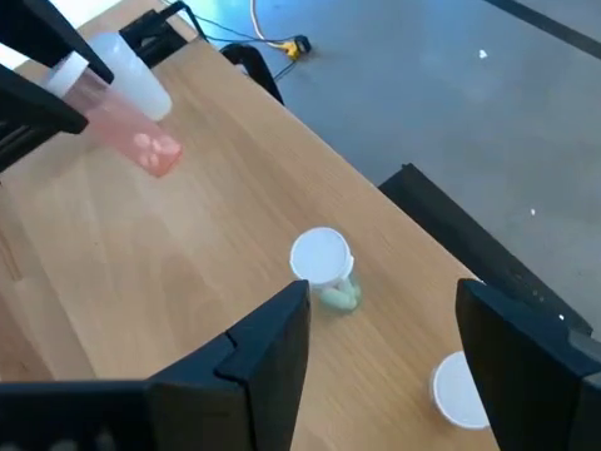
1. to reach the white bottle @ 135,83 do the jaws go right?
no
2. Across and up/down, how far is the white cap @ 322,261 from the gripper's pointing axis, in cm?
2.3 centimeters left, 2.1 centimeters down
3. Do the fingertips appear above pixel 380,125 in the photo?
no
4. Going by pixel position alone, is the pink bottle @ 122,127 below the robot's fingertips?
no
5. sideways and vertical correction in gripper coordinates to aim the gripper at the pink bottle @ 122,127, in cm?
12.7 centimeters left, 3.1 centimeters up
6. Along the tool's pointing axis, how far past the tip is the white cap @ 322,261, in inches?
2.5 inches
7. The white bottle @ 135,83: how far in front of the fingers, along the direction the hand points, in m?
0.203 meters
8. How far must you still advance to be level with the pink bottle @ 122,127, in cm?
11.1 centimeters
